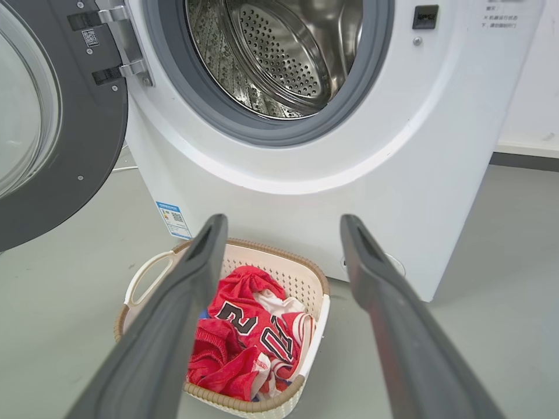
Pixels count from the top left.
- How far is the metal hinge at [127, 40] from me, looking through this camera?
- 43.2 cm
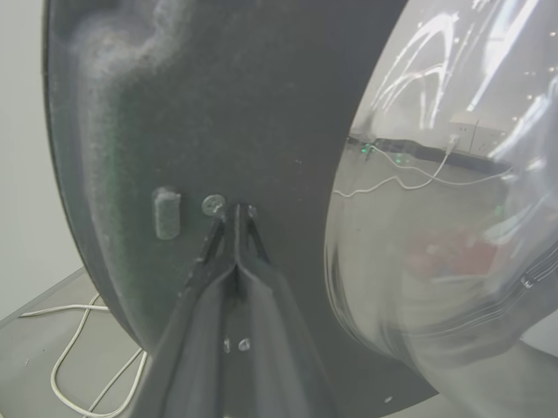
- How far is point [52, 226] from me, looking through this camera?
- 71.9 cm
